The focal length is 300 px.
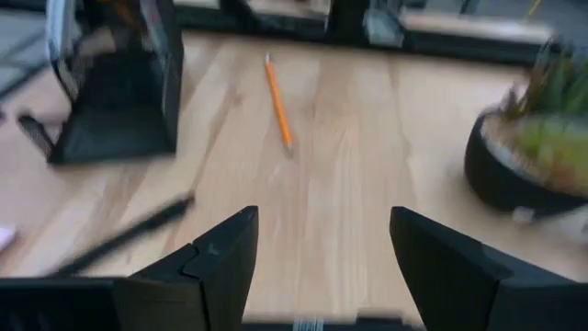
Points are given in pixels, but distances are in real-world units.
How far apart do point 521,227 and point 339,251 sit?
15.7cm

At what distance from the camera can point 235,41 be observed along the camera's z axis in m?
0.43

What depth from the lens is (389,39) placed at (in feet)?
1.37

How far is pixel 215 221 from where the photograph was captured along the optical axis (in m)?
0.23

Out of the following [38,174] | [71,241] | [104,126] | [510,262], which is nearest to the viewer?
[510,262]

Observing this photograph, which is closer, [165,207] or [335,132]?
[165,207]

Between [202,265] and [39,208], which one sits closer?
[202,265]

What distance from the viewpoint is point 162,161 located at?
0.27 m

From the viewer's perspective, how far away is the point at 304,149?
0.948 ft

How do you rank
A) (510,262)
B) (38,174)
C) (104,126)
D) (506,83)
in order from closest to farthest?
(510,262), (38,174), (104,126), (506,83)

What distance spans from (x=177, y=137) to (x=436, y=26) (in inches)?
17.62

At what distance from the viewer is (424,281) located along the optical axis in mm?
81

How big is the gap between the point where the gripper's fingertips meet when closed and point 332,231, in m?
0.12

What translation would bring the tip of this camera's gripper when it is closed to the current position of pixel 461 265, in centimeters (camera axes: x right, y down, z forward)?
(2.6, 0.3, -4.4)

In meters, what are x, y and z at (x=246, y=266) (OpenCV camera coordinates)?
(-0.015, 0.030, 0.089)

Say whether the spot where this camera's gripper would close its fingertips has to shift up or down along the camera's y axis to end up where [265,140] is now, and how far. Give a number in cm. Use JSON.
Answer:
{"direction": "up", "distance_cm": 4.5}

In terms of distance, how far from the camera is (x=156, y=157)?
0.882ft

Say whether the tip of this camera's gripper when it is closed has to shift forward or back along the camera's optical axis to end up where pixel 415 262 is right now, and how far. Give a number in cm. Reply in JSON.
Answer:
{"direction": "back", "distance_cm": 2.4}

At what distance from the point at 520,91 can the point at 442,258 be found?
239 millimetres

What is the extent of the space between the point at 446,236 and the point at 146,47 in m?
0.33

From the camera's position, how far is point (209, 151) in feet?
0.92

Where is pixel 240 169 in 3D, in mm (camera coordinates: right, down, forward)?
(-49, 2, 265)

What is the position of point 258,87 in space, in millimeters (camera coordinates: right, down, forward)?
(-44, -95, 355)

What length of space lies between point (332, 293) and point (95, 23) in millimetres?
488

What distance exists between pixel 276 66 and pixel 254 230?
0.33 m

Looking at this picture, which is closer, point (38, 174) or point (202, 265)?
point (202, 265)

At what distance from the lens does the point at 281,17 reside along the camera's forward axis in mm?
443
